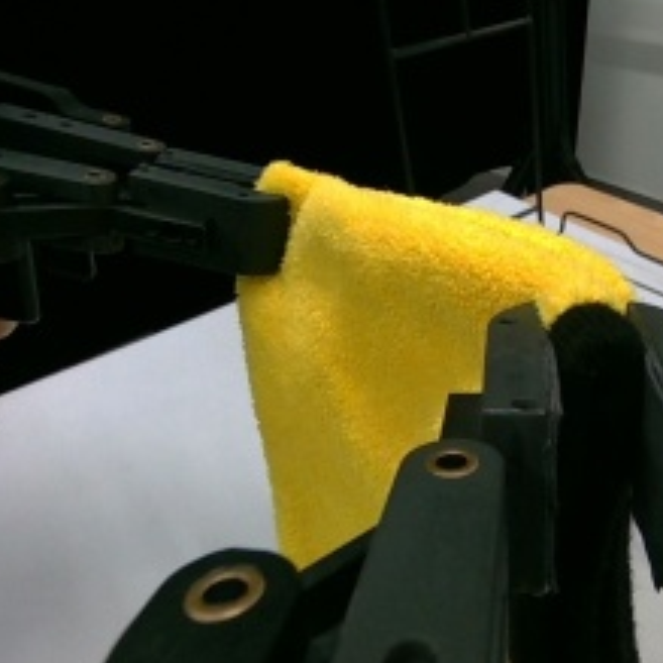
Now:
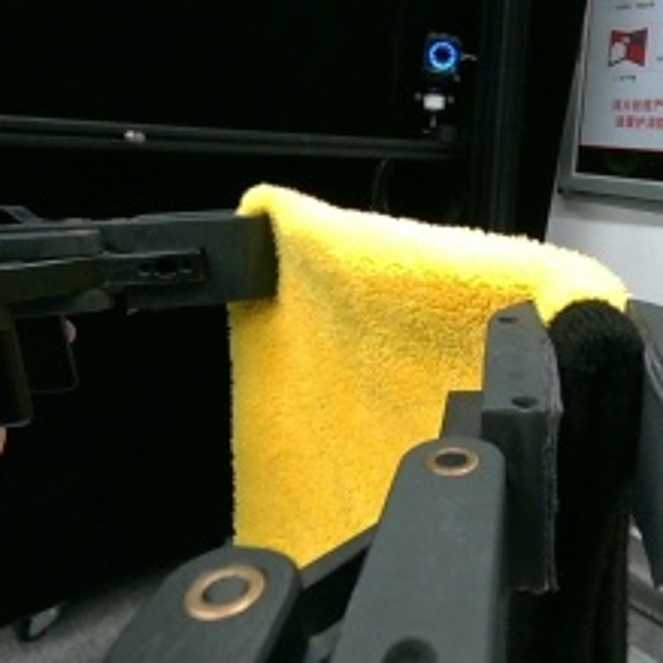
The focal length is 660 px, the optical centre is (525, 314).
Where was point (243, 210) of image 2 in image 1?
moved
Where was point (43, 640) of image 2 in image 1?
hidden
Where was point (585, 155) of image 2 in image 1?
out of view
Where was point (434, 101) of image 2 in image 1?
out of view
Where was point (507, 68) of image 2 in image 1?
out of view
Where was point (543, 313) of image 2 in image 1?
moved
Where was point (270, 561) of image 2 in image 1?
on the gripper
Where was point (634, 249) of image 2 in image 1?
out of view
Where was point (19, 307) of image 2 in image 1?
moved
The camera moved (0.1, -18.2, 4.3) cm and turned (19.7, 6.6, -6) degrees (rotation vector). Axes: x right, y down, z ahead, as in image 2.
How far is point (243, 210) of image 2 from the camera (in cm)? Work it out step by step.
Match in image 1: it moved, so can't triangulate
Depth by eye ≈ 18.6 cm
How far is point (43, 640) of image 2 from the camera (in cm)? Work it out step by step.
Match in image 1: hidden, so can't triangulate
Depth by eye ≈ 135.6 cm
